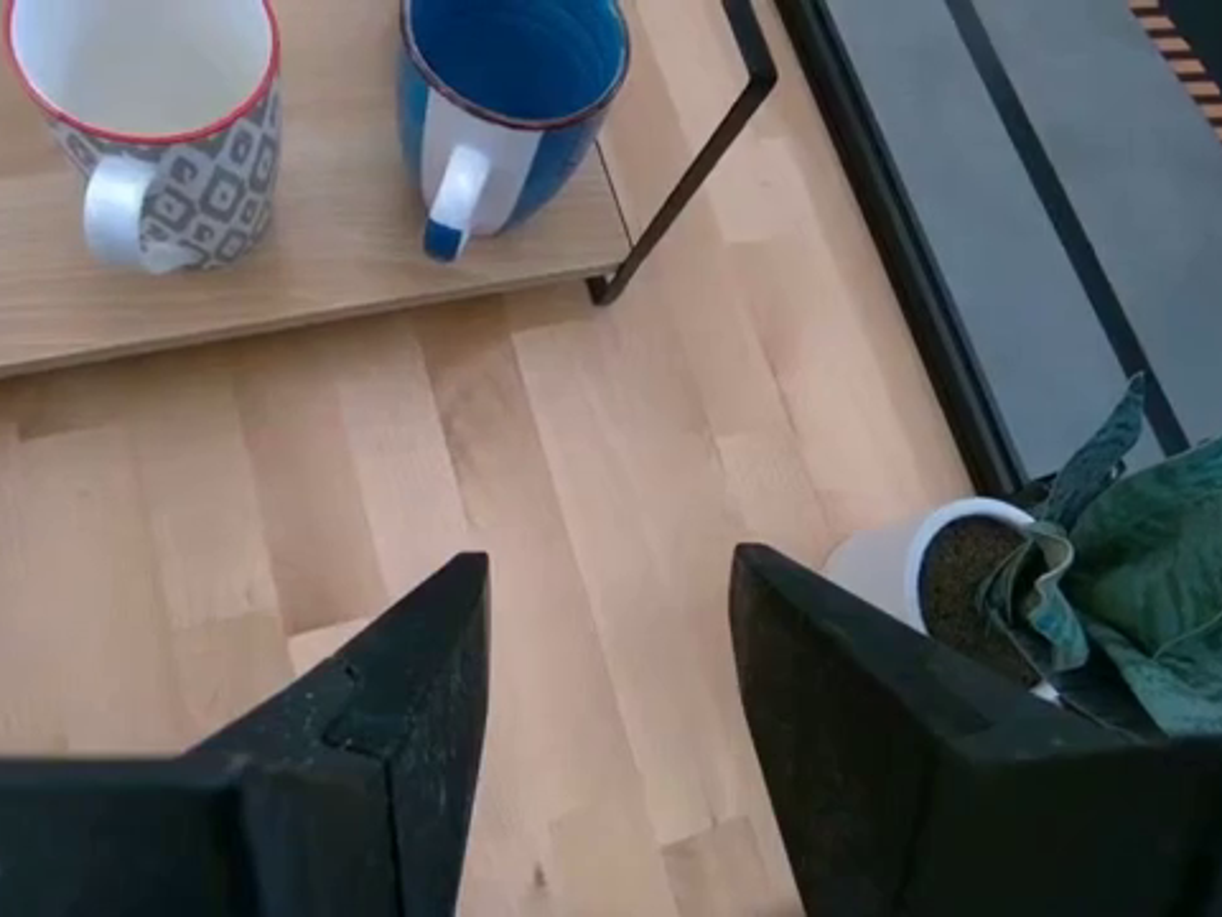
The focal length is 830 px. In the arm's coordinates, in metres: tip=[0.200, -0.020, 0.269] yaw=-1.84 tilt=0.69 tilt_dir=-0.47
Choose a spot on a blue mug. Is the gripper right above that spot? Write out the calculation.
Blue mug: pixel (512, 62)
Spot straight below the gripper: (449, 685)
Offset right in the picture ≈ 0.009 m
Offset up in the picture ≈ 0.248 m
Picture right, in the arm's axes = (cos(yaw), sin(yaw)) = (cos(-1.84), sin(-1.84)) = (-0.266, -0.964)
Picture up, in the arm's axes = (-sin(yaw), cos(yaw)) = (0.964, -0.266)
Move = offset right * picture right + offset up * picture up = 0.009 * (-0.266, -0.964) + 0.248 * (0.964, -0.266) = (0.237, -0.075) m
Target = tip + move = (0.200, -0.020) + (0.237, -0.075) = (0.437, -0.095) m
Distance to move = sqrt(0.237^2 + (-0.075)^2) = 0.249 m
Lined up (within 0.02 m)? 0.249 >= 0.02, so no
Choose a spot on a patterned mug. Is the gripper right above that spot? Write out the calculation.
Patterned mug: pixel (146, 72)
Spot straight below the gripper: (449, 685)
Offset right in the picture ≈ -0.120 m
Offset up in the picture ≈ 0.191 m
Picture right, in the arm's axes = (cos(yaw), sin(yaw)) = (cos(-1.84), sin(-1.84)) = (-0.266, -0.964)
Picture up, in the arm's axes = (-sin(yaw), cos(yaw)) = (0.964, -0.266)
Move = offset right * picture right + offset up * picture up = -0.120 * (-0.266, -0.964) + 0.191 * (0.964, -0.266) = (0.216, 0.065) m
Target = tip + move = (0.200, -0.020) + (0.216, 0.065) = (0.416, 0.045) m
Distance to move = sqrt(0.216^2 + 0.065^2) = 0.226 m
Lined up (within 0.02 m)? 0.226 >= 0.02, so no
